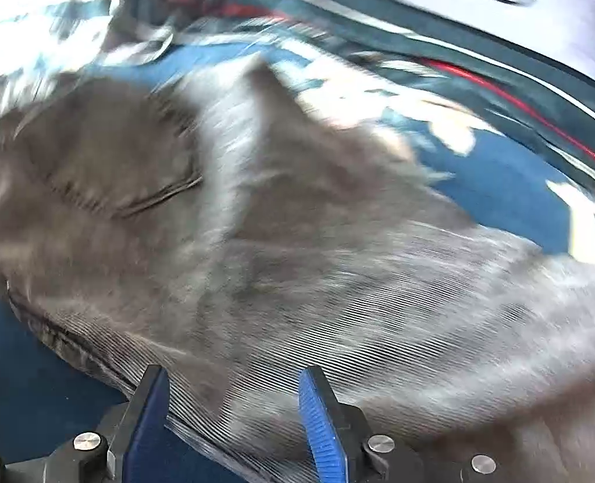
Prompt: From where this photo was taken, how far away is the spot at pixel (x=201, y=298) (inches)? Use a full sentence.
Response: From the lens, the spot at pixel (x=201, y=298) is about 6.2 inches away.

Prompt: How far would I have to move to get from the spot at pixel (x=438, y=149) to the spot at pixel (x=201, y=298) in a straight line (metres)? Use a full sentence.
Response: The segment joining the spot at pixel (x=438, y=149) and the spot at pixel (x=201, y=298) has a length of 0.226 metres.

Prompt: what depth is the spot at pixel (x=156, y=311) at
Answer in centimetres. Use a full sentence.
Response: The camera is separated from the spot at pixel (x=156, y=311) by 15.3 centimetres.

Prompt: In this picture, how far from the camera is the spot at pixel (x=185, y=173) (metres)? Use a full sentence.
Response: In this image, the depth of the spot at pixel (x=185, y=173) is roughly 0.209 metres.

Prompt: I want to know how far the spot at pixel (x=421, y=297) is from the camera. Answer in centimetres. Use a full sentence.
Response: The spot at pixel (x=421, y=297) appears at a camera distance of 16.2 centimetres.

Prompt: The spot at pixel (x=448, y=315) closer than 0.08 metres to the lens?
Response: no

